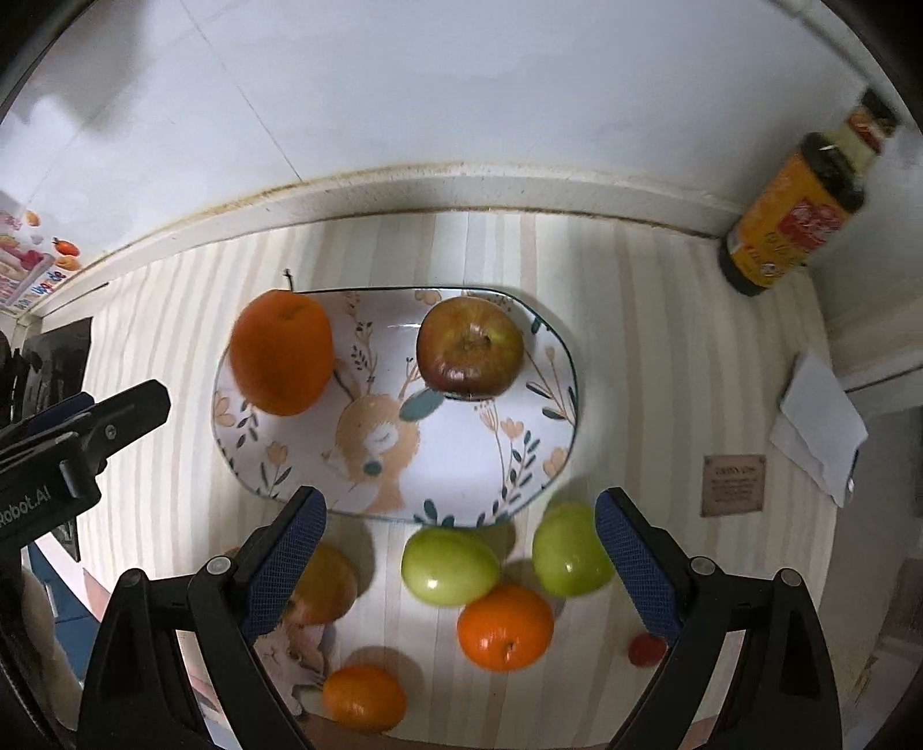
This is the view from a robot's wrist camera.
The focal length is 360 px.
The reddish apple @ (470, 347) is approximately 6.1 centimeters in width.
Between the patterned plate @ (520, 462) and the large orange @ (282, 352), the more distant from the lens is the patterned plate.
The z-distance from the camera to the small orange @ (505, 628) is 17.7 centimeters.
